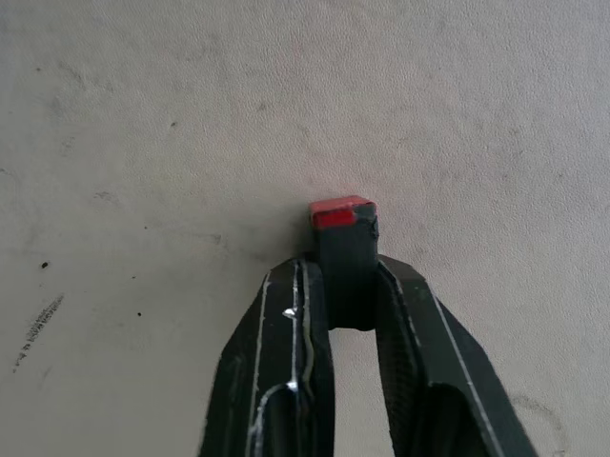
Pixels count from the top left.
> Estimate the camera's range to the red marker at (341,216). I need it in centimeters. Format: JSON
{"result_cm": 8.5}
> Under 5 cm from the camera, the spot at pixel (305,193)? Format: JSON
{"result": false}
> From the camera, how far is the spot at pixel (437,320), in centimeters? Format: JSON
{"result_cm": 6.7}
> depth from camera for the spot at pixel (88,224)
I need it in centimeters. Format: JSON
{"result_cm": 10.1}
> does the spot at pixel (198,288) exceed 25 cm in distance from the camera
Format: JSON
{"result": false}
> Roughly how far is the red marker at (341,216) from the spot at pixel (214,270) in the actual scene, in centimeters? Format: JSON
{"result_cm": 4.2}
